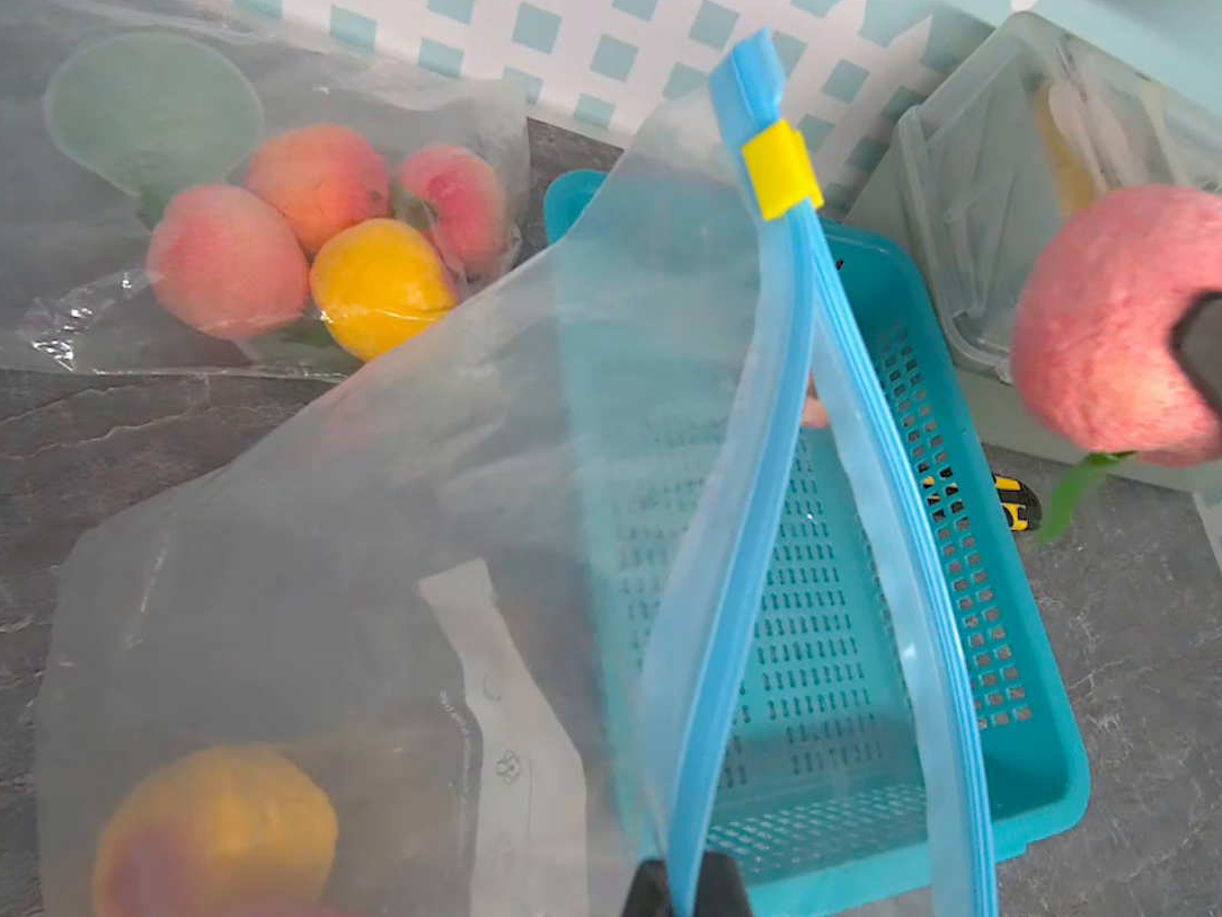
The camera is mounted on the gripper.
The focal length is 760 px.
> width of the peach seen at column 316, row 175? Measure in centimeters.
6.2cm
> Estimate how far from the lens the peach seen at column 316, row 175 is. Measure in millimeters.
398mm
